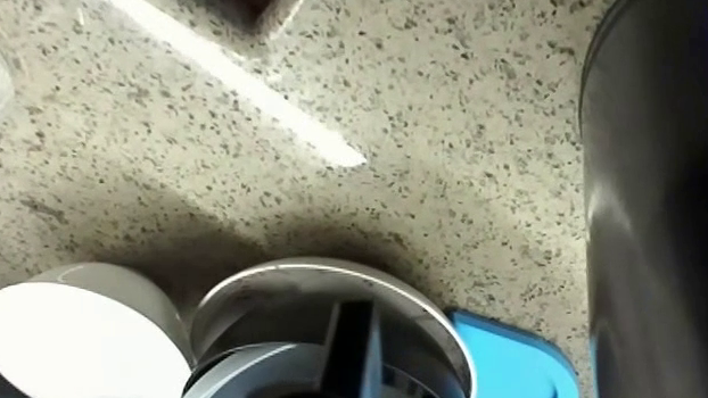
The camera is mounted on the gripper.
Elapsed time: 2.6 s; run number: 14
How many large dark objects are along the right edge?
One
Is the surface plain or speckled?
The surface is speckled with small dark flecks.
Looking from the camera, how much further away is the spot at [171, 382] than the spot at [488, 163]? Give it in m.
Roughly 0.08 m
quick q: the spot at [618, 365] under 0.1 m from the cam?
Nope
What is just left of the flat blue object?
A round, pale-rimmed container
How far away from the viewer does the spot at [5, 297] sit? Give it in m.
Roughly 0.48 m
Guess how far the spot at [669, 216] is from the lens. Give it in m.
Roughly 0.23 m
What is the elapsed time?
2.6 s
